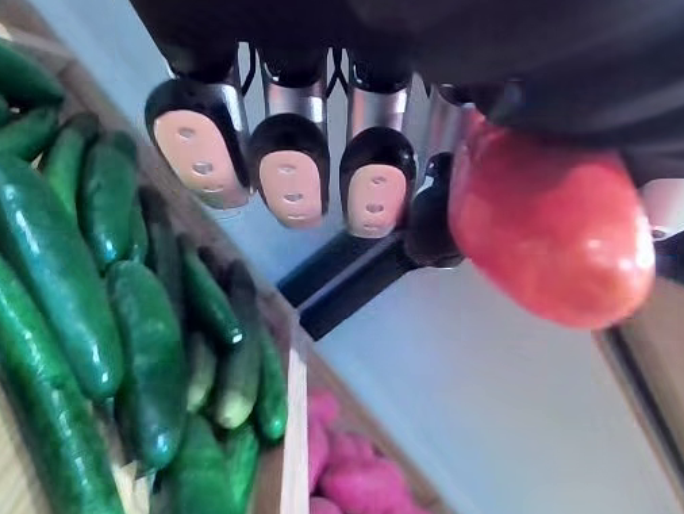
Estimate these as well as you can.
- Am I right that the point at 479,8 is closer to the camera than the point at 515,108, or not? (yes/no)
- Yes.
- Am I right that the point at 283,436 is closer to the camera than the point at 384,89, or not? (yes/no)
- No.
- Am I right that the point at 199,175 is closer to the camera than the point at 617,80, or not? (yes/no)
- No.
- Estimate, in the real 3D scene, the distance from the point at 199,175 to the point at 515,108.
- Roughly 3 inches.
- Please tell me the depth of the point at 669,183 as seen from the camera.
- Roughly 4 inches.
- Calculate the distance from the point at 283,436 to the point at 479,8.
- Roughly 13 inches.
